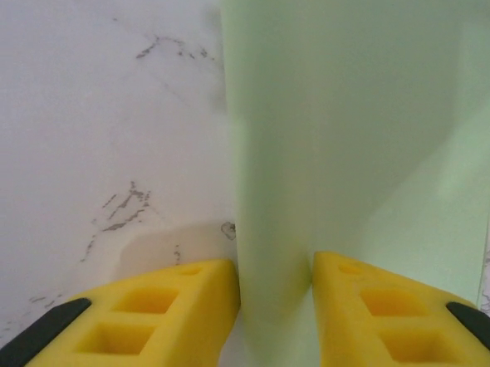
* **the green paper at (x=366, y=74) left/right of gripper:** right
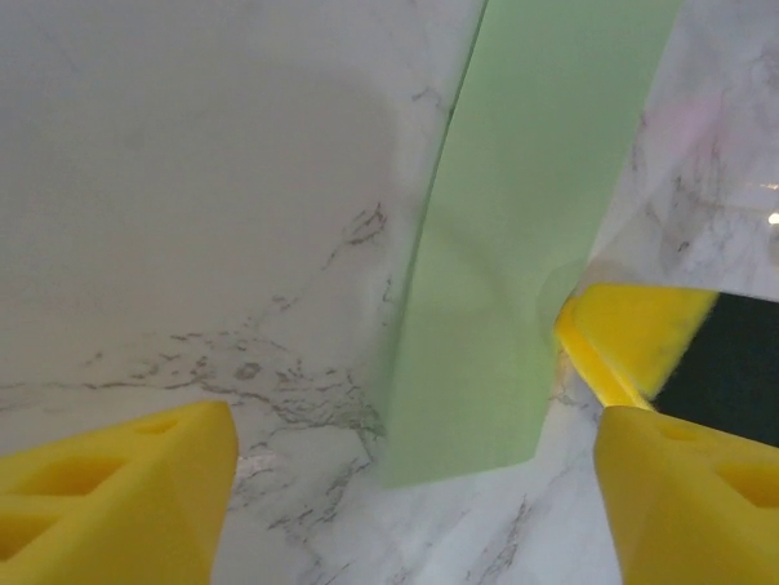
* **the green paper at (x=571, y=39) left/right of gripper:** right
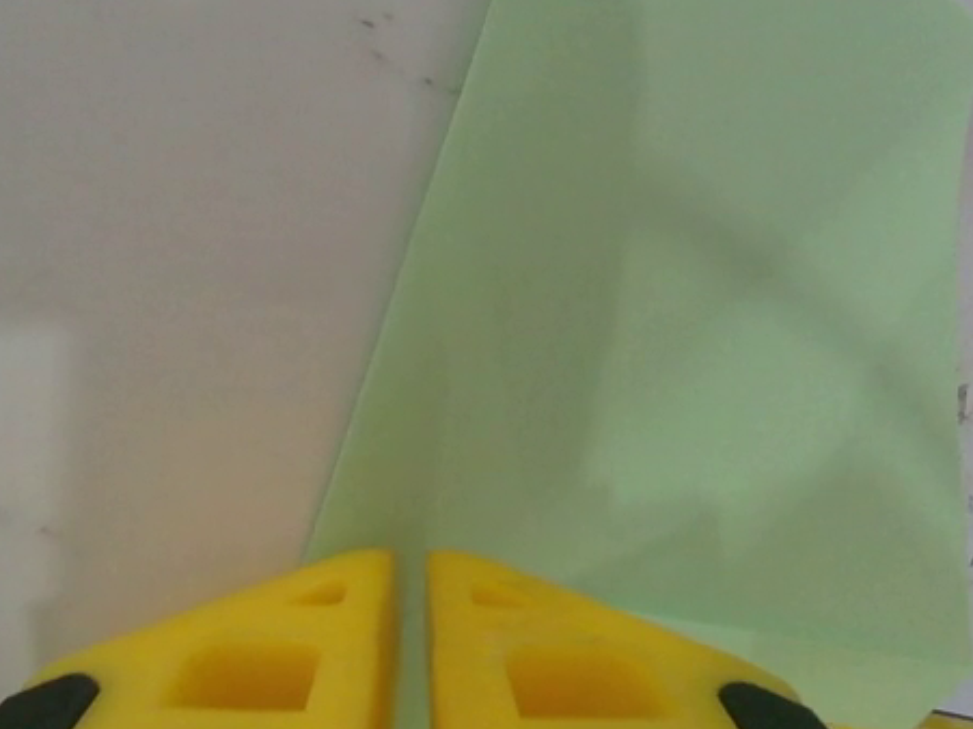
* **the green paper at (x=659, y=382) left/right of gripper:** right
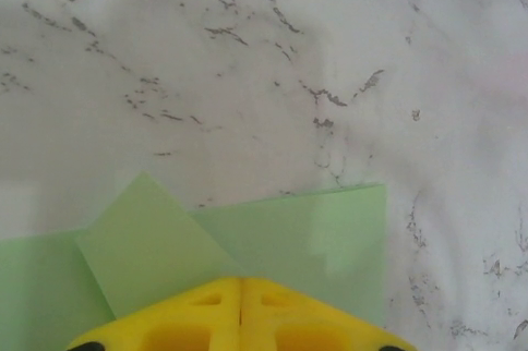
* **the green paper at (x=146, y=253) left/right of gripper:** left
